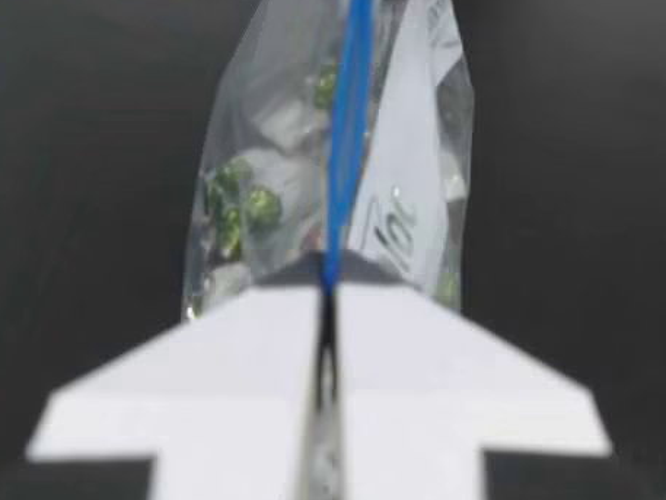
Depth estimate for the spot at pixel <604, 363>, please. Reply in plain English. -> Around 28.9 centimetres.
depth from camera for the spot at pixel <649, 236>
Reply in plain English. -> Somewhere near 32.1 centimetres.
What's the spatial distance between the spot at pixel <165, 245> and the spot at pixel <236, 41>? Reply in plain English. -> Looks like 10.3 centimetres.
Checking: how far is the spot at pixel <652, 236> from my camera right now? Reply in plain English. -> That's 32.1 centimetres.
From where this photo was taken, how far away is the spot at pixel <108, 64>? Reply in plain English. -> 35.0 centimetres, roughly.
